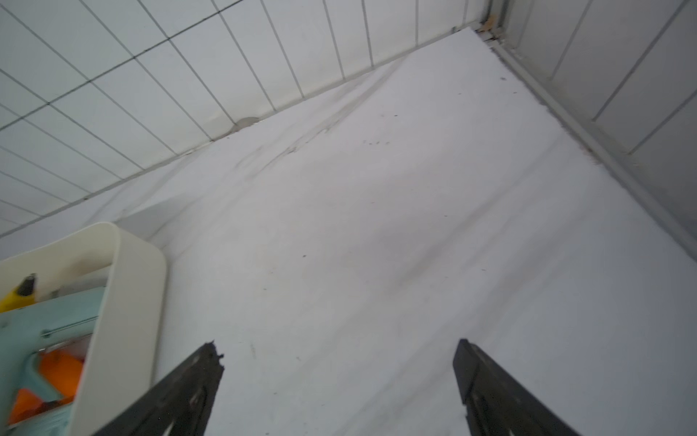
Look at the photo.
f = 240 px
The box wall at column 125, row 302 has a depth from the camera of 0.272 m.
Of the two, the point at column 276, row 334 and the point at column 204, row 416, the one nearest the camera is the point at column 204, row 416.
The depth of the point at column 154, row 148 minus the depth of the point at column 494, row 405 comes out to 0.379 m.
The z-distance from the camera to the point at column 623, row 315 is 0.189 m.
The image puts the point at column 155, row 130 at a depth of 0.429 m.
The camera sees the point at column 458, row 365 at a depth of 0.100 m.
